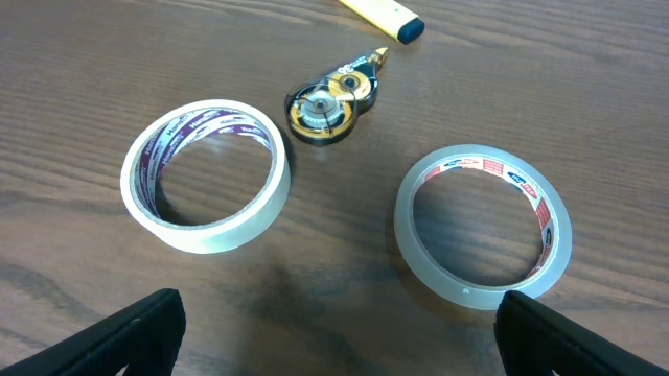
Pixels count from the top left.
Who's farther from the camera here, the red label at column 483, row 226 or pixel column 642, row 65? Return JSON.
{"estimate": "pixel column 642, row 65"}

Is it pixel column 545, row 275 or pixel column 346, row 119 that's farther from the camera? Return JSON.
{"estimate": "pixel column 346, row 119"}

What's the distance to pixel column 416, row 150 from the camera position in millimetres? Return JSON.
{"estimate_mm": 217}

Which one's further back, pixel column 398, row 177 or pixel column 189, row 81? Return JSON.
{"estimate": "pixel column 189, row 81"}

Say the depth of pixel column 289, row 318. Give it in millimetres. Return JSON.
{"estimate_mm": 169}

